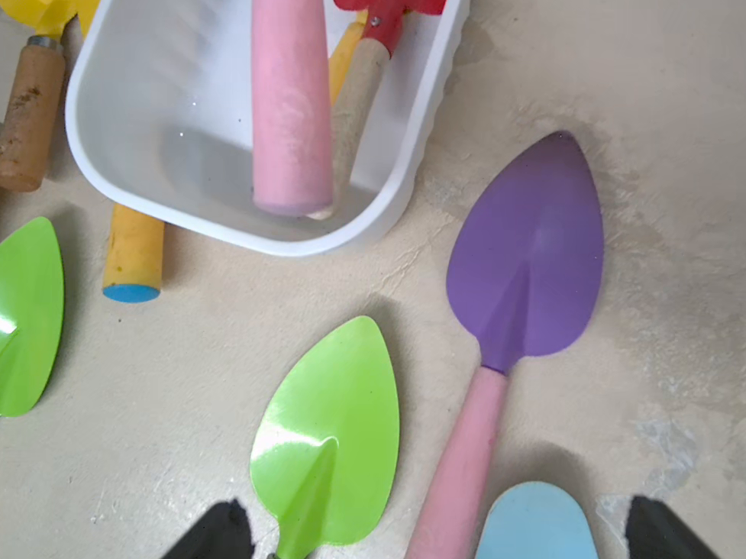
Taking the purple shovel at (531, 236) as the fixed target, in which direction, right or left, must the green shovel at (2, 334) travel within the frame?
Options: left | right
right
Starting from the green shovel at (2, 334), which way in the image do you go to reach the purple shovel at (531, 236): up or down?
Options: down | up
up
